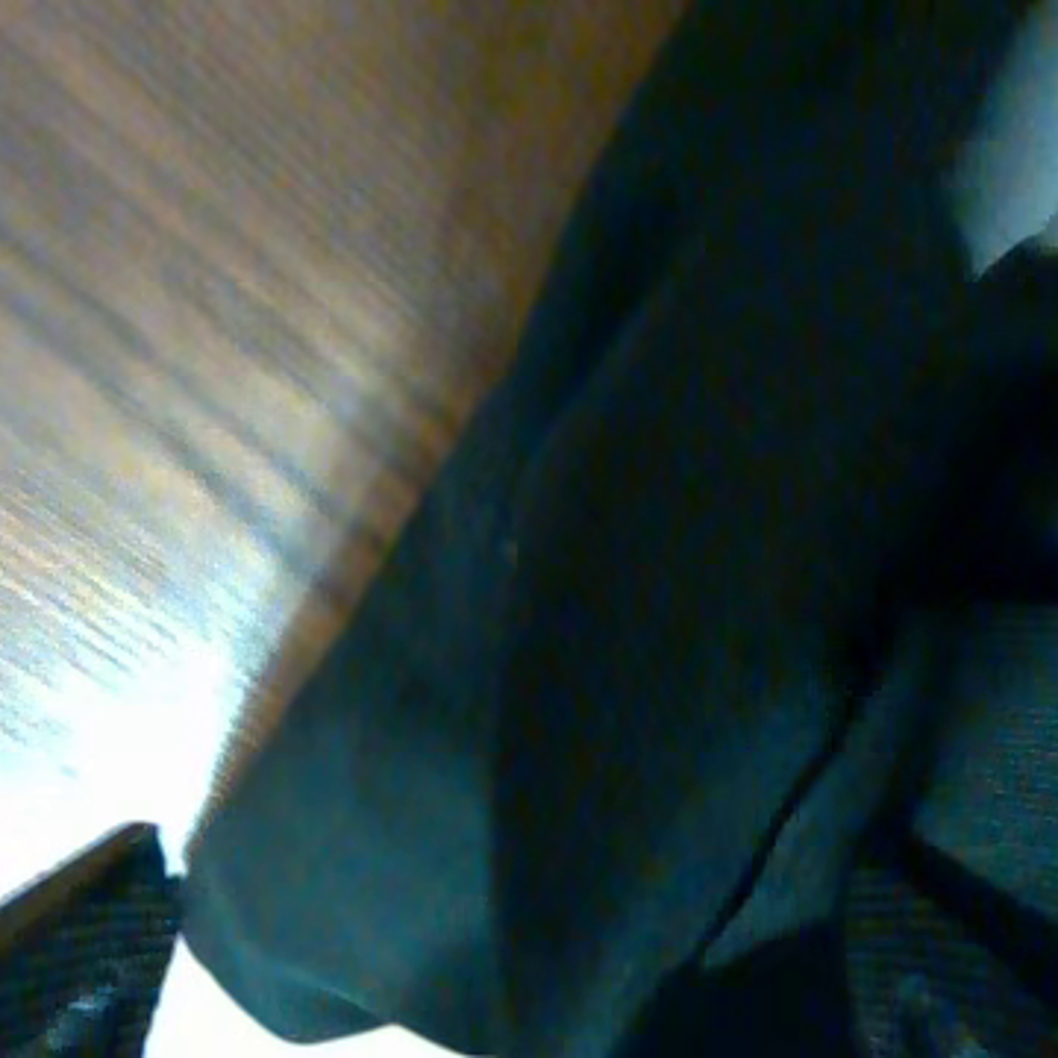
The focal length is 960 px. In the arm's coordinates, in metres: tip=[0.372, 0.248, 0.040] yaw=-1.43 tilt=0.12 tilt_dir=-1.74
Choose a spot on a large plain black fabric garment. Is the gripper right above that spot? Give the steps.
Large plain black fabric garment: pixel (865, 724)
Spot straight below the gripper: (485, 721)
Gap right in the picture ~ 0.041 m
Gap up in the picture ~ 0.007 m
Picture right, in the arm's axes = (cos(yaw), sin(yaw)) = (cos(-1.43), sin(-1.43)) = (0.140, -0.990)
Picture up, in the arm's axes = (-sin(yaw), cos(yaw)) = (0.990, 0.140)
Move = gap right * picture right + gap up * picture up = 0.041 * (0.140, -0.990) + 0.007 * (0.990, 0.140) = (0.013, -0.040) m
Target = tip + move = (0.372, 0.248) + (0.013, -0.040) = (0.385, 0.208) m
Distance to move = sqrt(0.013**2 + (-0.040)**2) = 0.042 m
Lined up (within 0.02 m)? 0.042 >= 0.02, so no
